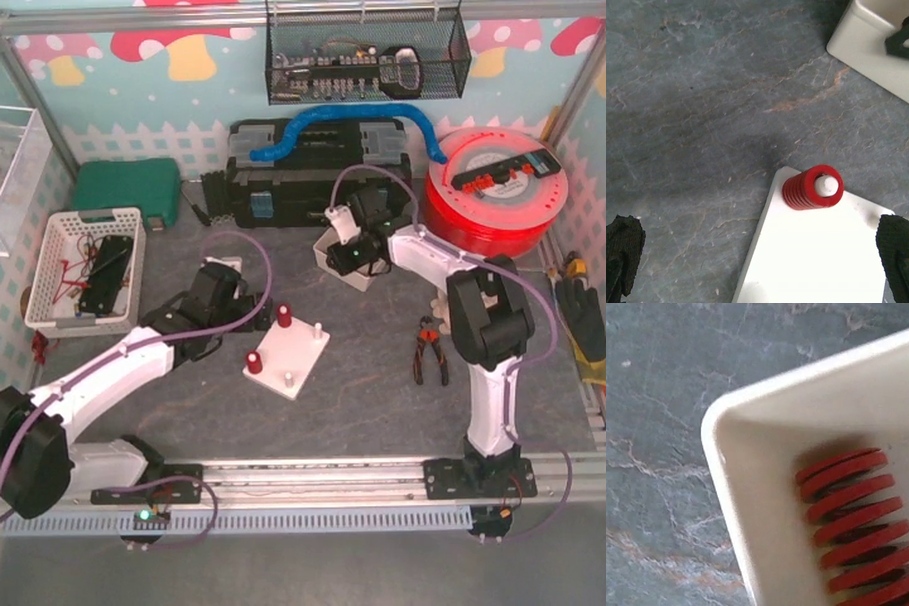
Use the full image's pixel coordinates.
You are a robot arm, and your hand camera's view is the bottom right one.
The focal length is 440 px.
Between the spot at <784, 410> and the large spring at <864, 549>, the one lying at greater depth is the large spring at <864, 549>.
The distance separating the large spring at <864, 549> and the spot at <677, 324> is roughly 0.116 m.
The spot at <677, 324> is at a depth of 0.182 m.
